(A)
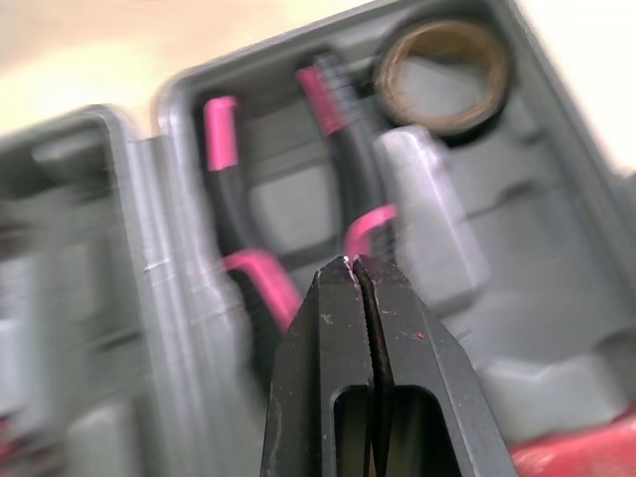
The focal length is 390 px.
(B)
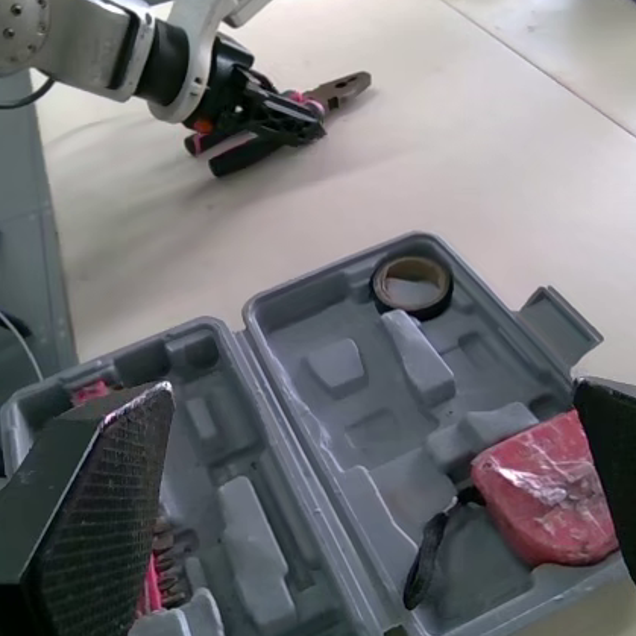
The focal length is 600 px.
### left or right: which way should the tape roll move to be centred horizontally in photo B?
left

